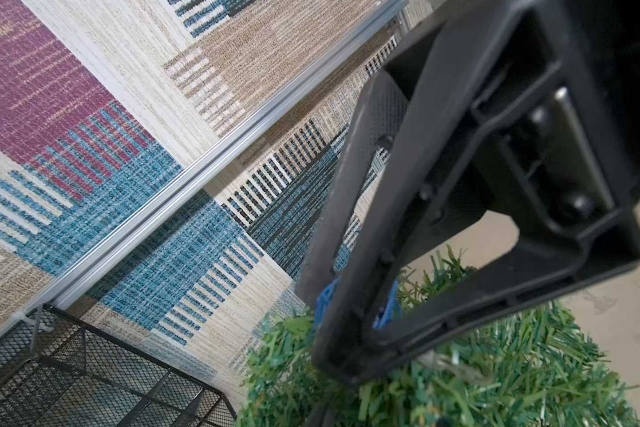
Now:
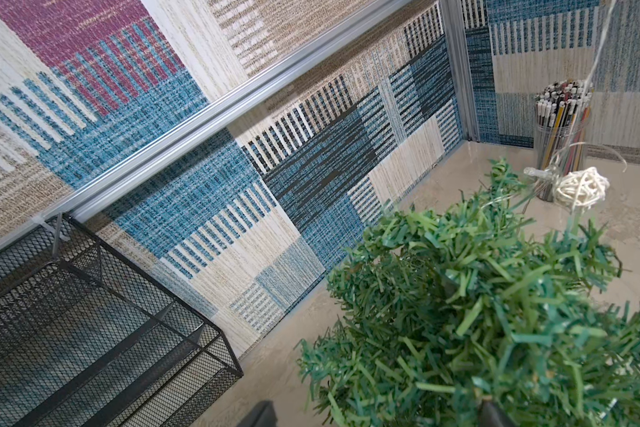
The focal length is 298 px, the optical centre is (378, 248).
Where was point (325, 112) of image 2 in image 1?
[300, 157]
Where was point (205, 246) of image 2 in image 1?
[196, 309]
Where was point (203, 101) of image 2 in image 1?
[177, 169]
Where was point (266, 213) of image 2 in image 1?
[254, 265]
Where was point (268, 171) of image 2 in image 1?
[251, 223]
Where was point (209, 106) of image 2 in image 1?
[183, 172]
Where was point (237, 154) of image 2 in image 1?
[217, 213]
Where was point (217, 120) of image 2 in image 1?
[193, 183]
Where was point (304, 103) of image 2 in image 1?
[278, 152]
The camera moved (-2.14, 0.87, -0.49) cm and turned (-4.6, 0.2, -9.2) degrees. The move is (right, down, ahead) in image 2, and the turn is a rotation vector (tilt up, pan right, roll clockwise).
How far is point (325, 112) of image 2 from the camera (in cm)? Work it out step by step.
Match in image 1: (300, 157)
Lens distortion: small, but non-square pixels can throw off triangulation
Estimated depth ≈ 60.6 cm
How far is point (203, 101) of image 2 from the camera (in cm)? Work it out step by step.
Match in image 1: (177, 169)
Lens distortion: small, but non-square pixels can throw off triangulation
Estimated depth ≈ 46.4 cm
